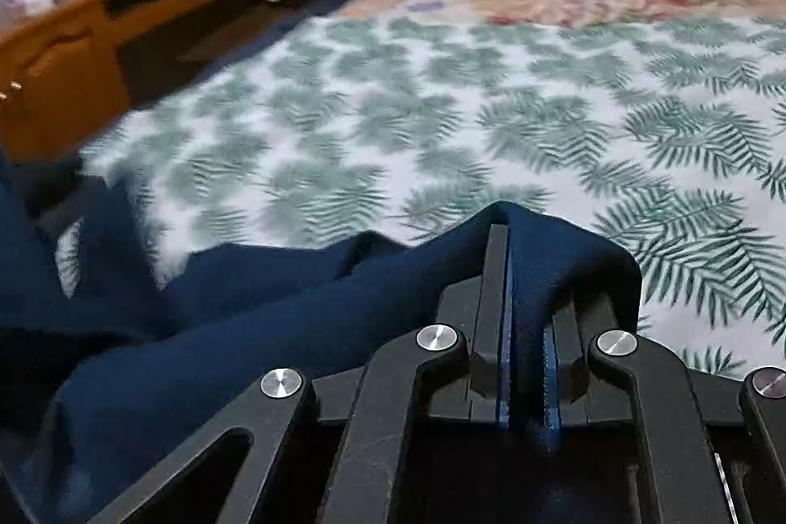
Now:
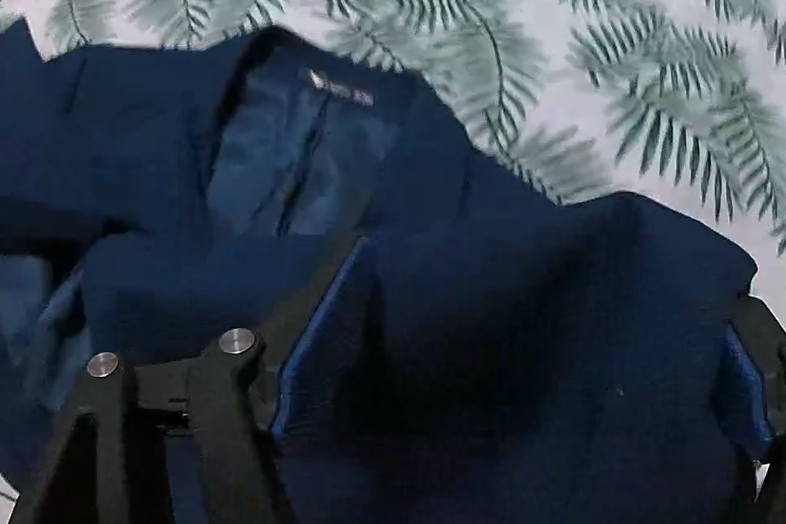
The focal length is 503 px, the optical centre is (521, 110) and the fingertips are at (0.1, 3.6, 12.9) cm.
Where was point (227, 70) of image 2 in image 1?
[338, 262]
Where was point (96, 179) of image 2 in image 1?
[244, 335]
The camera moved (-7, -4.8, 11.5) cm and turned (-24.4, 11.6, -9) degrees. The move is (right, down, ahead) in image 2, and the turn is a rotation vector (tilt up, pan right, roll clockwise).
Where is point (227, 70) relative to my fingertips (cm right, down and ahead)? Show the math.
Match in image 1: (338, 262)
Lens distortion: too large to triangulate
Depth ≈ 28.4 cm
Right of the camera ≈ -19.0 cm
Down from the camera ≈ -2.6 cm
From the fingertips = (right, down, depth) - fingertips = (-19.0, -2.6, 28.4) - (0.1, 3.6, 12.9) = (-19.1, -6.2, 15.5) cm
Between the fingers? no
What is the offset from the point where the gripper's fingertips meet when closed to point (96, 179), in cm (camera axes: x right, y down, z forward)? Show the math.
Match in image 1: (244, 335)
Lens distortion: too large to triangulate
Depth ≈ 21.7 cm
Right of the camera ≈ -25.3 cm
Down from the camera ≈ 4.1 cm
From the fingertips = (right, down, depth) - fingertips = (-25.3, 4.1, 21.7) - (0.1, 3.6, 12.9) = (-25.4, 0.5, 8.8) cm
Between the fingers? no
